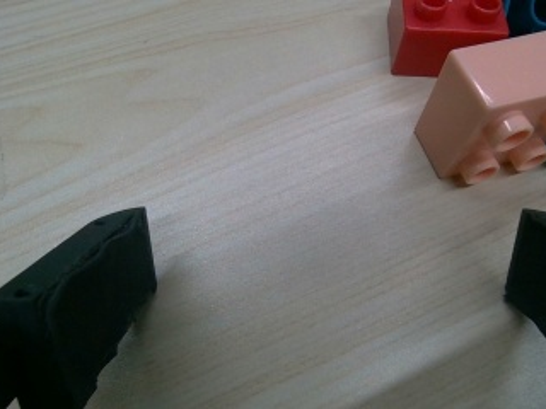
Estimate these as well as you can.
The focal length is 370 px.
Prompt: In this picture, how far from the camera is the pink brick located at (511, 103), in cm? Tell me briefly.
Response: The distance from the camera to the pink brick located at (511, 103) is 8.0 centimetres.

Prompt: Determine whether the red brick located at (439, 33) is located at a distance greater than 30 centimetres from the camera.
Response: no

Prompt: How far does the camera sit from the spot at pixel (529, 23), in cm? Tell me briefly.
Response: The camera sees the spot at pixel (529, 23) at a depth of 11.5 centimetres.

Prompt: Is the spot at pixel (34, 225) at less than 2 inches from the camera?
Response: no

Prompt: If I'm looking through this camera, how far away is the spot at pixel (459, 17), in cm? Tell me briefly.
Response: Looking through the camera, the spot at pixel (459, 17) is about 11.1 centimetres away.

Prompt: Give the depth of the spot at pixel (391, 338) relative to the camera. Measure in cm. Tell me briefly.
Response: From the lens, the spot at pixel (391, 338) is about 9.0 centimetres away.

